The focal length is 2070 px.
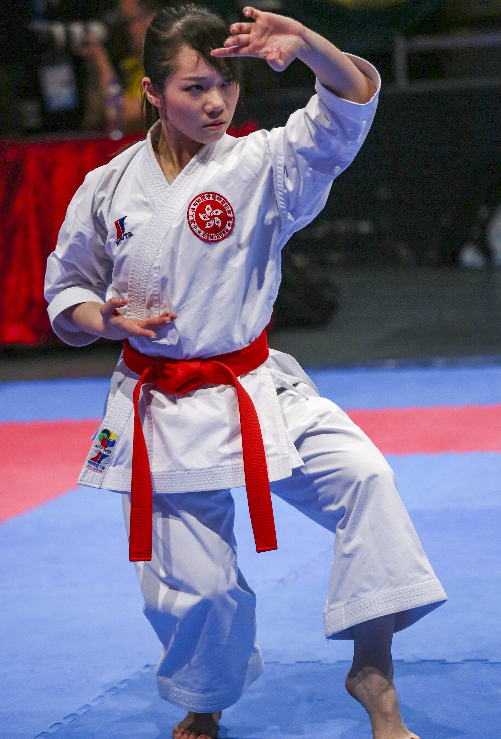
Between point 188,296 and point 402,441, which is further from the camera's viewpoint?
point 402,441

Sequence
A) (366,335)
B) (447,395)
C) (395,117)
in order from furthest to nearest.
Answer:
1. (395,117)
2. (366,335)
3. (447,395)

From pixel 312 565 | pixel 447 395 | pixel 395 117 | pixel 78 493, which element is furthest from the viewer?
pixel 395 117

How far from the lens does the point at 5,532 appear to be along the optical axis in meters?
7.51

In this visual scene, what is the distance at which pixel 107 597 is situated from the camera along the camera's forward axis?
20.3 ft

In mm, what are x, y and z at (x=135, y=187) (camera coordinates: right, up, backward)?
(-240, 379, -4309)

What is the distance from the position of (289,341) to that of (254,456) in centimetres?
1015

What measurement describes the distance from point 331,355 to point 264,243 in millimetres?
8796

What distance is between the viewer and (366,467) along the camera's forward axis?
4047mm

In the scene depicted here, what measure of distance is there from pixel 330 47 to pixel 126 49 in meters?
10.9

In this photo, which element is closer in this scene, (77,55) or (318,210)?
(318,210)

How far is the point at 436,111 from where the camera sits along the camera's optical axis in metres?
20.9

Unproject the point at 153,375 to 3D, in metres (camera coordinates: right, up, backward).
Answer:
(-0.20, -0.01, -4.36)

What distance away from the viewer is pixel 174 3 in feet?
49.1

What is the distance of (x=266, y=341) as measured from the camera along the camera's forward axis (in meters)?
4.34

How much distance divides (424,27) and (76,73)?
6696mm

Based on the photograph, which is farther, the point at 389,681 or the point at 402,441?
the point at 402,441

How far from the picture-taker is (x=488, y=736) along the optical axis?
4.19m

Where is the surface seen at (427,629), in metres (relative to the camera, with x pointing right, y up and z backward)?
(0.46, -0.68, -5.41)

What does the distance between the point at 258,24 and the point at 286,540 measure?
3.45m

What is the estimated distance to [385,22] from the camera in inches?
600

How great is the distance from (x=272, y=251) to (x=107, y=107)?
32.1 feet

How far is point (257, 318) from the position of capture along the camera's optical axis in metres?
4.30
